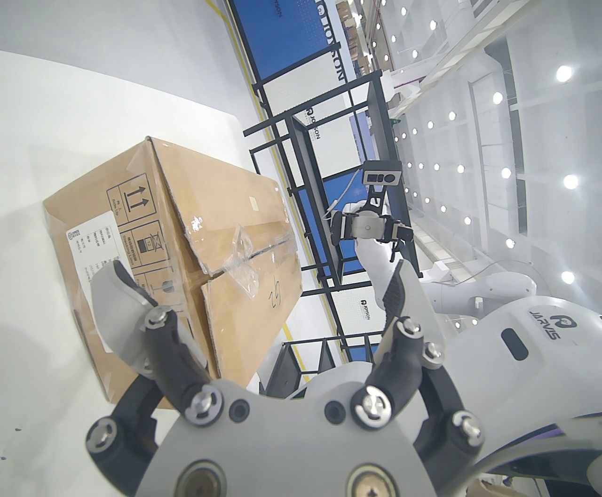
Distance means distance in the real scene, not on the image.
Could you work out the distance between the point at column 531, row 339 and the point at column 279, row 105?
3.14 m
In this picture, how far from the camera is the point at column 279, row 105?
2.73 m
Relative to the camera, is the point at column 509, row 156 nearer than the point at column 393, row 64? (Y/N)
Y
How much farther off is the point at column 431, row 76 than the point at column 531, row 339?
3.59 m
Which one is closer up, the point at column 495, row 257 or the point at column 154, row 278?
the point at column 154, row 278
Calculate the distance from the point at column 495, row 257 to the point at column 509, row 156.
1.84 m
